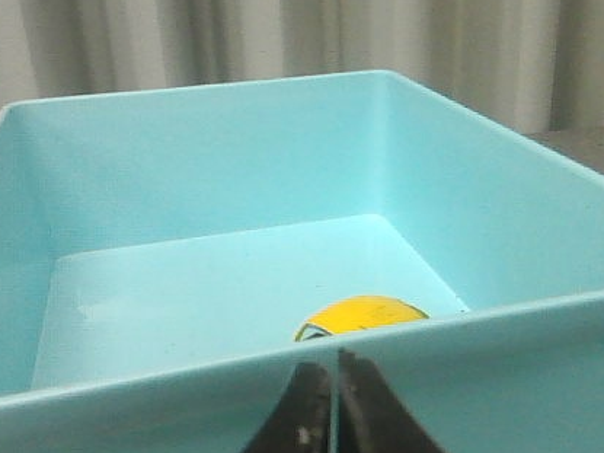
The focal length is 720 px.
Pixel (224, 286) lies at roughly 41.1 centimetres from the camera.
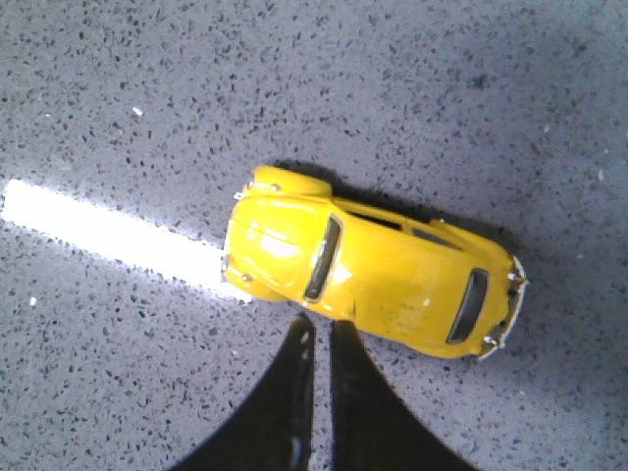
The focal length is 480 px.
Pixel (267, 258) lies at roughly 16.7 centimetres from the camera.
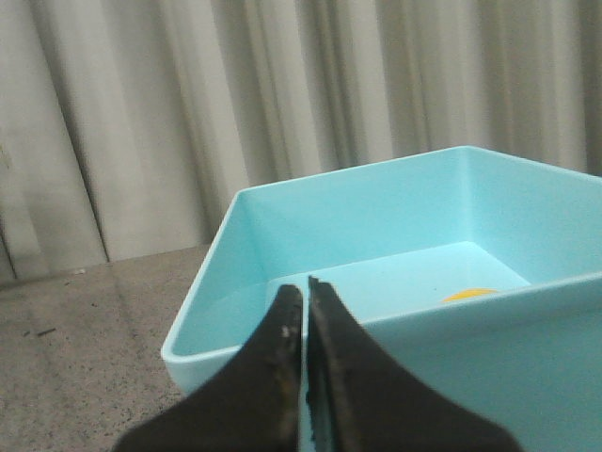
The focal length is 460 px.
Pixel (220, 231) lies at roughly 34.9 centimetres from the camera.
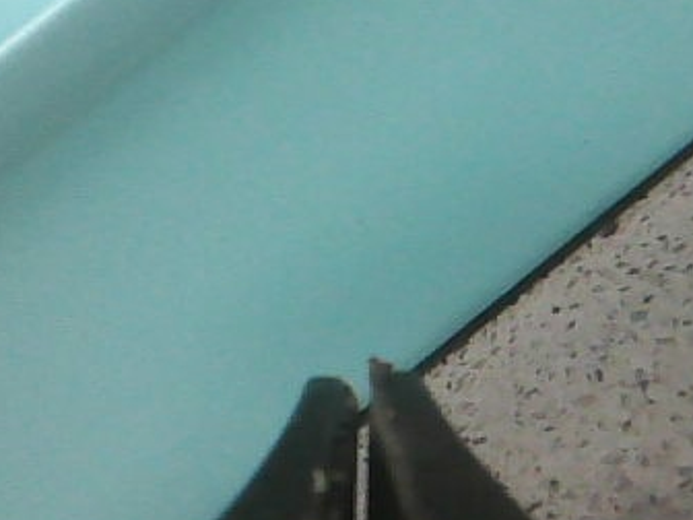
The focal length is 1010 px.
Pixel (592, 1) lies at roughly 18.3 centimetres from the camera.
